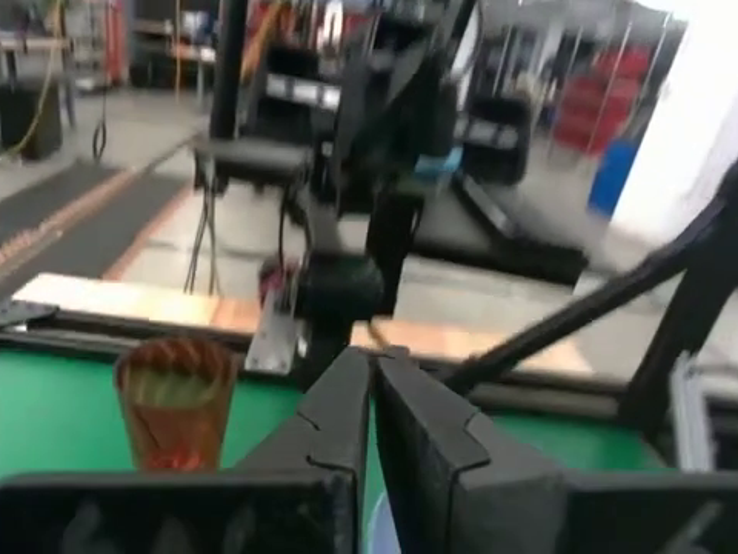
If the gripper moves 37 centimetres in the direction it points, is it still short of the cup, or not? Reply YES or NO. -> NO
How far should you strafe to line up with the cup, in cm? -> left: 11.7 centimetres
